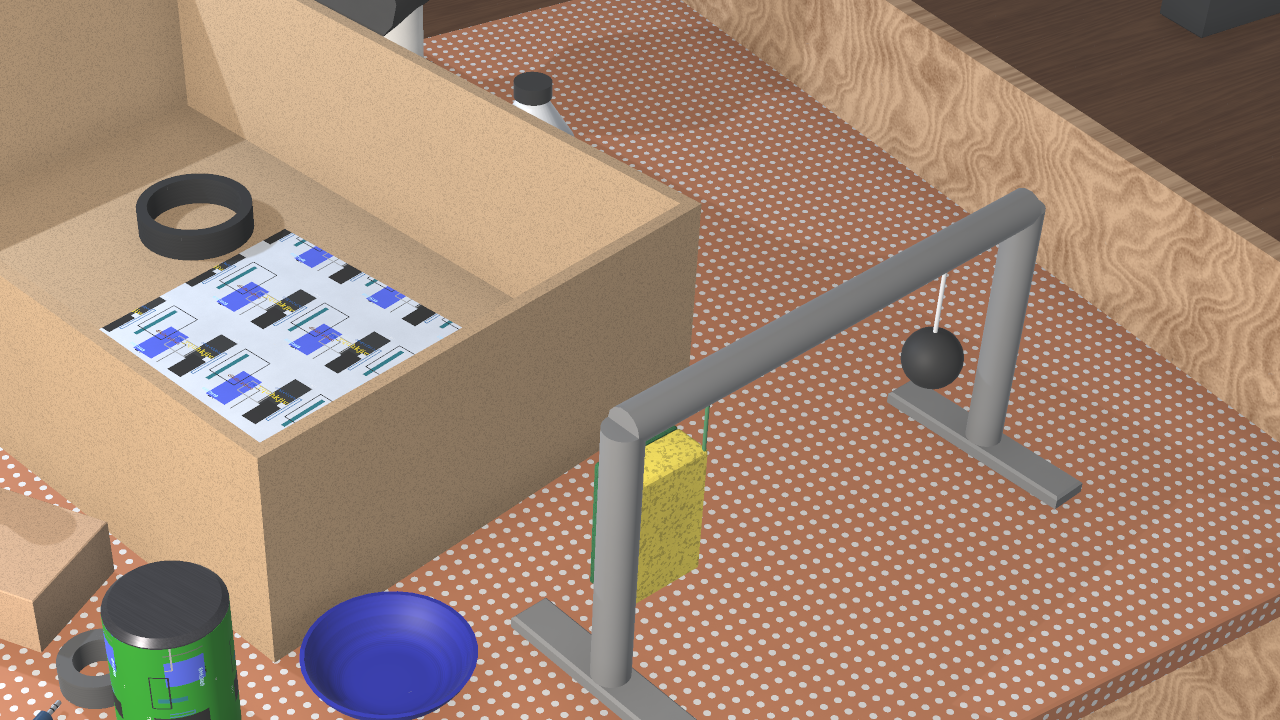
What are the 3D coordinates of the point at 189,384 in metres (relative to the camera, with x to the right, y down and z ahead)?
(-0.335, 0.018, 1.557)

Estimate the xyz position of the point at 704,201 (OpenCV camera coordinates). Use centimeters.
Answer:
(5.5, -13.6, 179.4)

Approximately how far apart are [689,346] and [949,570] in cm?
26.1

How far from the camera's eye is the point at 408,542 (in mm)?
1391

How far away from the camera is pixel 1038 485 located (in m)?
1.495

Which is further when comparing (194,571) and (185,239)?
(185,239)

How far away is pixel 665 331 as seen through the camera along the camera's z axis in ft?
4.979

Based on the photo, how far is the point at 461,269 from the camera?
1.692 meters

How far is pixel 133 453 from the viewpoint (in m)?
1.348

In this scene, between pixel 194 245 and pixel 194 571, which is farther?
pixel 194 245

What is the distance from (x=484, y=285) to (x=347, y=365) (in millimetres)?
148

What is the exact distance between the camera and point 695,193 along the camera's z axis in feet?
5.918

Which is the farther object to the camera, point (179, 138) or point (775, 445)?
point (179, 138)

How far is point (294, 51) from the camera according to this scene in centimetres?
172.5

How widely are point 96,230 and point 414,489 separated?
1.616ft

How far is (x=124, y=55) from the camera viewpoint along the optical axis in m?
1.797

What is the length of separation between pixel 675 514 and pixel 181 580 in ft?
0.983

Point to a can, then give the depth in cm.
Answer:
(171,644), 119.8 cm
